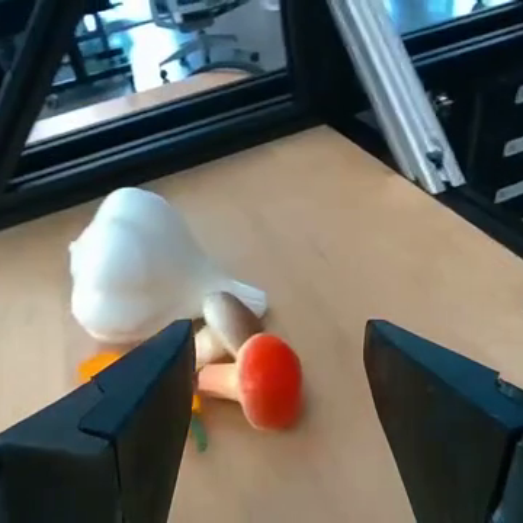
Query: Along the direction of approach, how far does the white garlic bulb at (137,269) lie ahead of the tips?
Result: 6.0 cm
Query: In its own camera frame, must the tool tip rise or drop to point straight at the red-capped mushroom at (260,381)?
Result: down
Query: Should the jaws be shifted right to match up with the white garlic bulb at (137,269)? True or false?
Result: false
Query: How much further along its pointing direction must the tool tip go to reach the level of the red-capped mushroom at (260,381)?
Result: 2.5 cm
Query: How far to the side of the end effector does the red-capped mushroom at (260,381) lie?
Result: left by 0.5 cm
